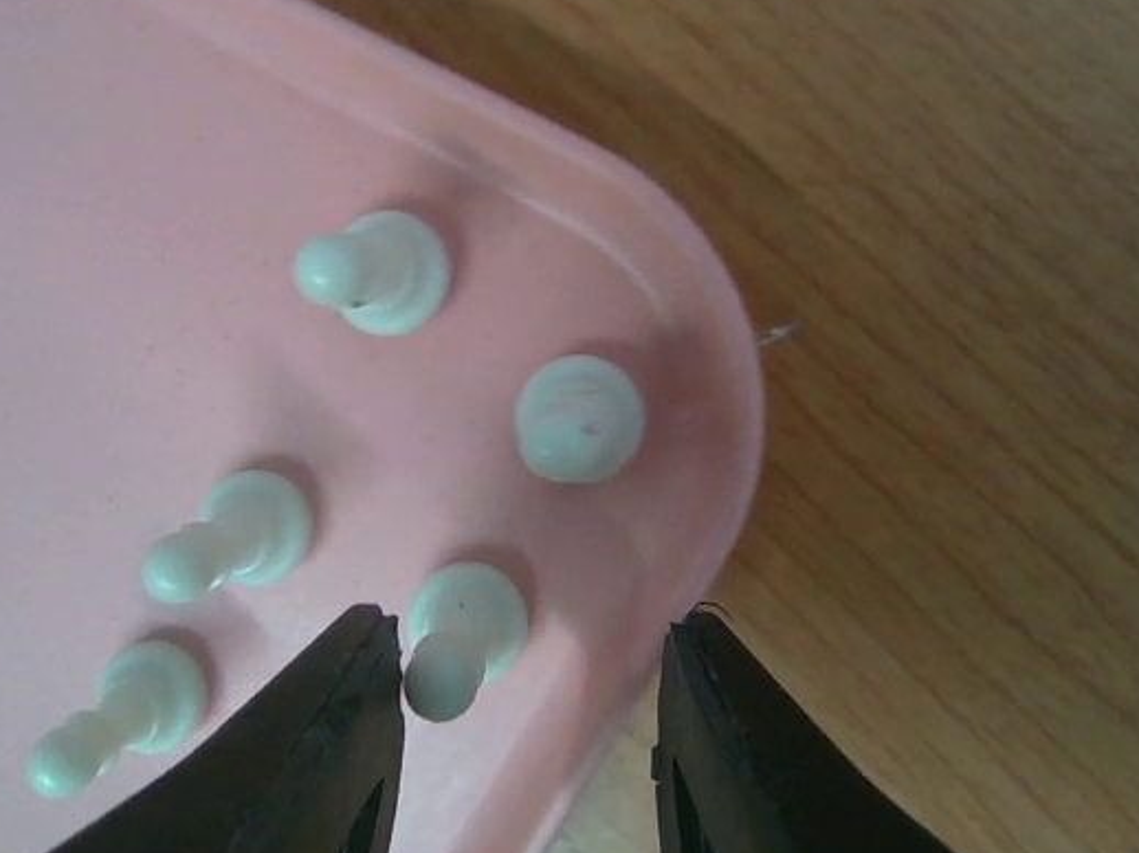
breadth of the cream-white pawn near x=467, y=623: 1.5cm
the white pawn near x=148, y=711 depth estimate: 12.0cm
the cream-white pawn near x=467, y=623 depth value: 11.1cm
